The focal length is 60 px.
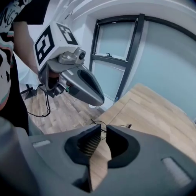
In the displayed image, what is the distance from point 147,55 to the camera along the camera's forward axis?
565 millimetres

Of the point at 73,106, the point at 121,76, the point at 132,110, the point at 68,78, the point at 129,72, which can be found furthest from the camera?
the point at 73,106

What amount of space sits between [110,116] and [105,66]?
1.24 metres

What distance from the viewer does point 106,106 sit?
124.1 centimetres

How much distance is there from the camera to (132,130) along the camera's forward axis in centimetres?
7.0

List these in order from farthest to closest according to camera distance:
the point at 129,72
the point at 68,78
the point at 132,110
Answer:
the point at 129,72
the point at 132,110
the point at 68,78

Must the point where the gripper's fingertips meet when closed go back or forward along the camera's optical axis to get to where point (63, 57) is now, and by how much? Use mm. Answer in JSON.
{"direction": "back", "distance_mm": 24}

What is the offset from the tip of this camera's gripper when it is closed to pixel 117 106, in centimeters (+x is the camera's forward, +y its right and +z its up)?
(11.7, 8.1, 1.5)

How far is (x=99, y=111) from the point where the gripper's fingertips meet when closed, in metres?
1.10

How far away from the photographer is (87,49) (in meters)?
1.07

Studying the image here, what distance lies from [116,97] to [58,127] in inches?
47.37

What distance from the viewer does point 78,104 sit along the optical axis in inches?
50.29

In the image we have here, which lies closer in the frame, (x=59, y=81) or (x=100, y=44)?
(x=59, y=81)

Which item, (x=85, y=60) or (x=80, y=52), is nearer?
(x=80, y=52)

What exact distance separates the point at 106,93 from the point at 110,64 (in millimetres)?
681

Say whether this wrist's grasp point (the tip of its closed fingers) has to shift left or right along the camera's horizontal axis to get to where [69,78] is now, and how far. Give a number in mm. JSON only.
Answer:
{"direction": "left", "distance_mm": 51}

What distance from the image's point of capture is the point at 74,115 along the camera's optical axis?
105.6 cm

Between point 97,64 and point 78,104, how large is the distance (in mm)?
1041

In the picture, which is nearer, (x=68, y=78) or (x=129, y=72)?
(x=68, y=78)

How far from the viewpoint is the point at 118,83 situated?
1.10 m

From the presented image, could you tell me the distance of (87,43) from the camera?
970 mm

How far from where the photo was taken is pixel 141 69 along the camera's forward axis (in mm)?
726

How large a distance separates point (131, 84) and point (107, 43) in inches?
38.38

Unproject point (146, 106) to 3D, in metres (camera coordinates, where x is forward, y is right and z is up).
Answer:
(0.242, 0.249, -0.046)

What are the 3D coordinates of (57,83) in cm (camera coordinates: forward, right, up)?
(11.8, -9.5, 3.2)

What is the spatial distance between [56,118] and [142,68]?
170.7 centimetres

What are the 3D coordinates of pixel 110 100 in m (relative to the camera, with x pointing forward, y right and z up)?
(1.370, 0.298, -0.051)
